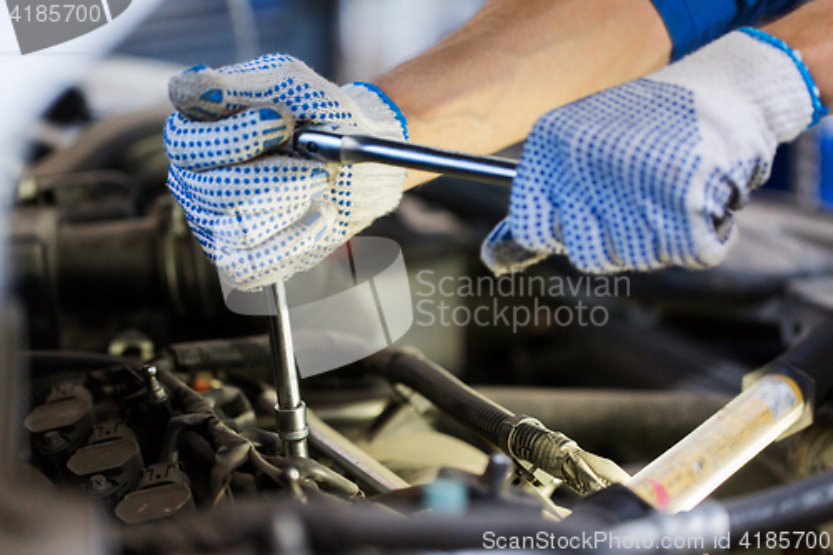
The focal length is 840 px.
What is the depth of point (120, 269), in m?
0.646
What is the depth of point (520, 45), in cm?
56.0
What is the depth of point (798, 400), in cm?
47.0
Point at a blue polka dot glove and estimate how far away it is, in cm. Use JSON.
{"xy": [655, 160], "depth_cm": 33.4}
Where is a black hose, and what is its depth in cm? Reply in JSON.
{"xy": [440, 390], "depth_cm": 51.7}
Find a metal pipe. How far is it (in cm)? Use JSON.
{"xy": [285, 375], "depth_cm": 41.9}
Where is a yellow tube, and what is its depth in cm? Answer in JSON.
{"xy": [720, 445], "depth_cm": 41.1}
